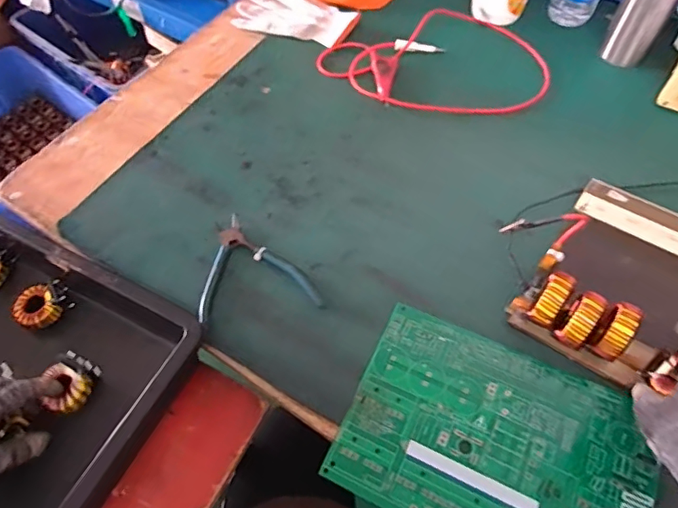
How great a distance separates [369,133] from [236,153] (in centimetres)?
17.2

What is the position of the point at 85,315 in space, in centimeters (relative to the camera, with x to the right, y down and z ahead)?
(-27.7, 6.8, 53.9)

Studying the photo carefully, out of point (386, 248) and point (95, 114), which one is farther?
point (95, 114)

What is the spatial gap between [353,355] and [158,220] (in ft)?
0.880

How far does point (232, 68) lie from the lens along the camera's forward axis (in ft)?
2.368

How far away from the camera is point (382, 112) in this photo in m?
0.665

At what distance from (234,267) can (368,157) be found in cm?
22.0

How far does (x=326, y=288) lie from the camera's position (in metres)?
0.527

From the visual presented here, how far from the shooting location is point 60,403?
0.464 meters

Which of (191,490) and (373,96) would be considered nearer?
(191,490)

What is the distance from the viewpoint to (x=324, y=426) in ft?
1.489

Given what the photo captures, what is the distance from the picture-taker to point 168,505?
44.4 centimetres

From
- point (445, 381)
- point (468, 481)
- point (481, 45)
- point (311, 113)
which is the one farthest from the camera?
point (481, 45)

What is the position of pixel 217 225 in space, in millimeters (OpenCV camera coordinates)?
(-137, -33, 561)

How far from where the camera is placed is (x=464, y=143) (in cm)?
64.3

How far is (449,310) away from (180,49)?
0.556 metres

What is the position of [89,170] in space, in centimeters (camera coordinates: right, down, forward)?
(-31.2, -10.4, 61.4)

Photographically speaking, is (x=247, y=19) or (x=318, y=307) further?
(x=247, y=19)

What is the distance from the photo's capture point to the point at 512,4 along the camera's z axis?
2.401ft

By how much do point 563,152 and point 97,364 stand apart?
1.977 ft

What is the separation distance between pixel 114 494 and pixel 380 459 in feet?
0.796

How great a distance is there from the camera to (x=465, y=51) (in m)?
0.740

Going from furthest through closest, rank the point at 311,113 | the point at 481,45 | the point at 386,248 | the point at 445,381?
the point at 481,45 > the point at 311,113 > the point at 386,248 > the point at 445,381
